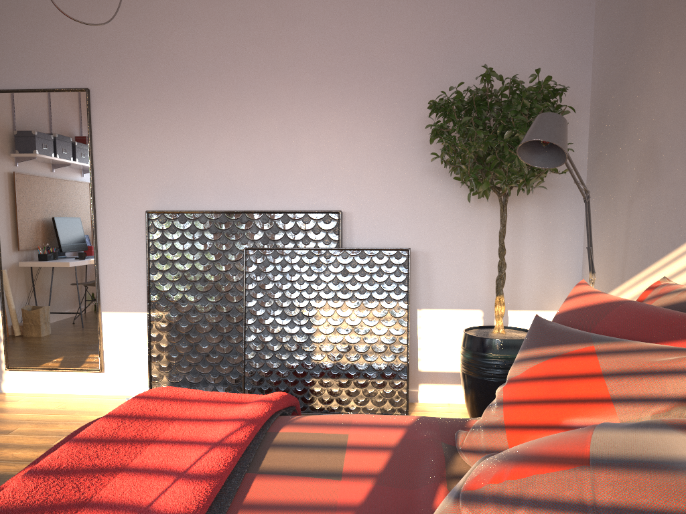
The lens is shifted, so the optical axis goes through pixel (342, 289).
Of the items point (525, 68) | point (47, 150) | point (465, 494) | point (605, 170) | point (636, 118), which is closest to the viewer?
point (465, 494)

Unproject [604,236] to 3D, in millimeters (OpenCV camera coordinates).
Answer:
(1458, -296, 3306)

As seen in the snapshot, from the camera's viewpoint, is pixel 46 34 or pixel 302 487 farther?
pixel 46 34

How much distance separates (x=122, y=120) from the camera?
3796 mm

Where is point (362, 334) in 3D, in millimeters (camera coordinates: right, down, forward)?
(116, 273, 3617)

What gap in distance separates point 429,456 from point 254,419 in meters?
0.51

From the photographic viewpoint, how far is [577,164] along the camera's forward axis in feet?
11.9

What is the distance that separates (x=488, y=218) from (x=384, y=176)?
698mm

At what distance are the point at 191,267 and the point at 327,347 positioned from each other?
39.8 inches

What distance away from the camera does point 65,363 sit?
401 cm

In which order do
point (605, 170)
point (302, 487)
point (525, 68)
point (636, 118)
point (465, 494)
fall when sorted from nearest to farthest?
1. point (465, 494)
2. point (302, 487)
3. point (636, 118)
4. point (605, 170)
5. point (525, 68)

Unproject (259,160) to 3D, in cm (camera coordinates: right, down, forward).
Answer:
(-53, -82, 376)

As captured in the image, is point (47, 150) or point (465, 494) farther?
point (47, 150)

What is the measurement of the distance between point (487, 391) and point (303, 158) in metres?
1.80

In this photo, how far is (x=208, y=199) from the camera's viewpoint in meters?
3.82

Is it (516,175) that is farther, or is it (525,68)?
(525,68)

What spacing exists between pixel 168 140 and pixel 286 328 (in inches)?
56.1

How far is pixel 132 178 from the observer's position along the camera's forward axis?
3839 mm

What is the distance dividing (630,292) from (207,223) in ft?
8.07

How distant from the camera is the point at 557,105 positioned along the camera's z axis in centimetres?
326

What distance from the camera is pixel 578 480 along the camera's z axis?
3.10 ft

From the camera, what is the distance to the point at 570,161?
8.36 feet

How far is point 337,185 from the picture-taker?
3.74 metres
